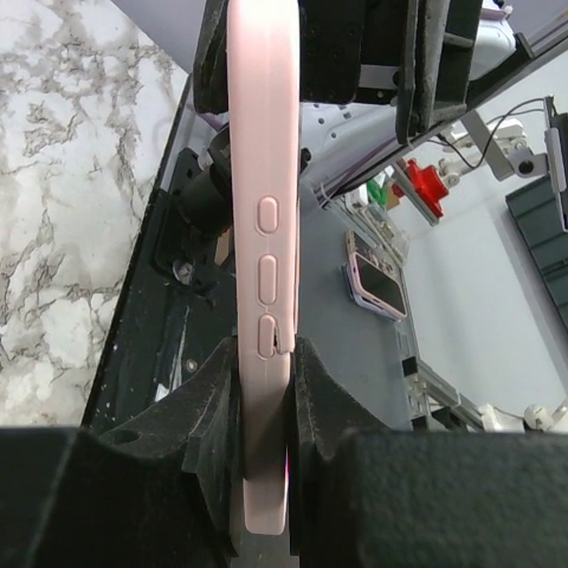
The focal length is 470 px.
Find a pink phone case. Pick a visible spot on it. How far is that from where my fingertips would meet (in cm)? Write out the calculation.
Where the fingertips would meet: pixel (268, 348), depth ≈ 14.9 cm
Pink phone case: pixel (263, 28), depth ≈ 7.6 cm
Ahead = object depth − fingertip depth = 7.6 − 14.9 = -7.3 cm
Right of the fingertips ≈ 0.2 cm
Down from the fingertips ≈ -6.2 cm
Distance = √(ahead² + right² + down²) = √((-7.3)² + 0.2² + (-6.2)²) = 9.6 cm
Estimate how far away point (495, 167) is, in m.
0.80
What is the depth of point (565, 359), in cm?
222.0
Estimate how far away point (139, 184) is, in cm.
48.5
